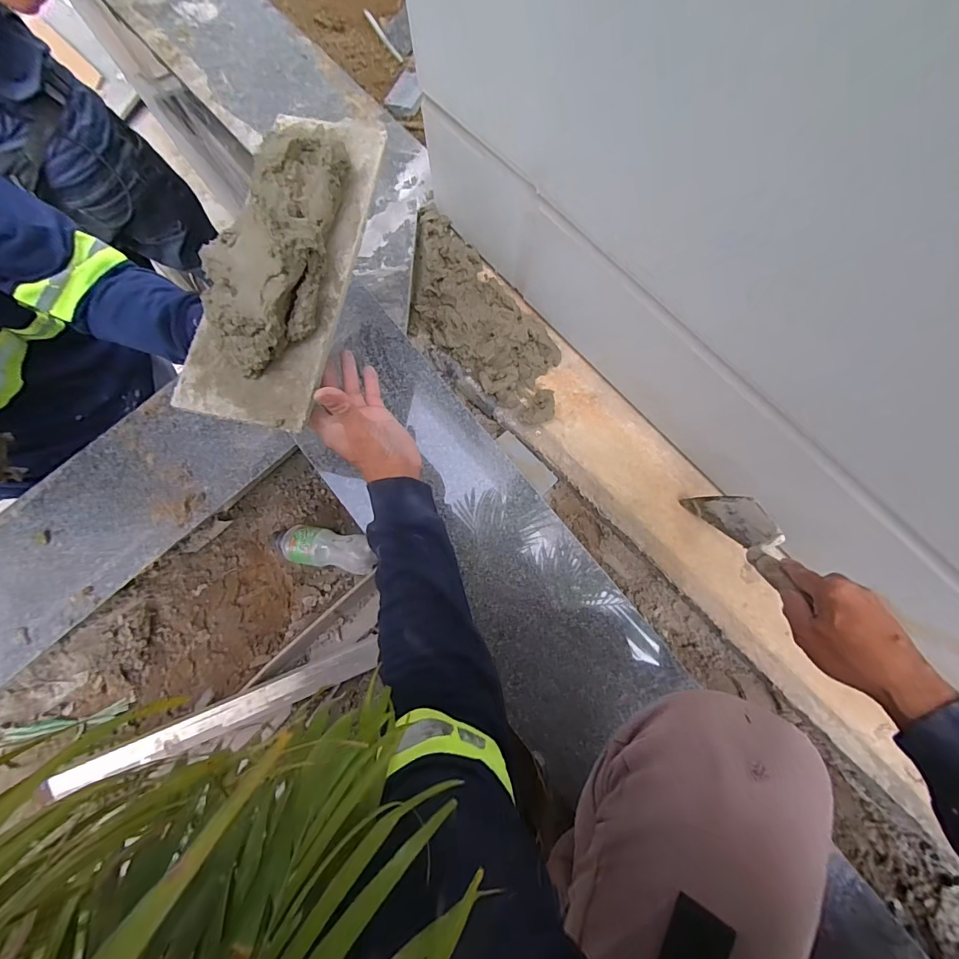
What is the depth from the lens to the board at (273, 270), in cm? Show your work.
Edges: (316, 119), (236, 421)
Real size parallel to the image plane ≈ 29.5 cm
Size in pixels = √((316 - 236)² + (421 - 119)²) = 312 px
Focal length ≈ 430 px
Depth = focal length × real size / size in pixels = 430 × 29.5 / 312 = 40.7 cm
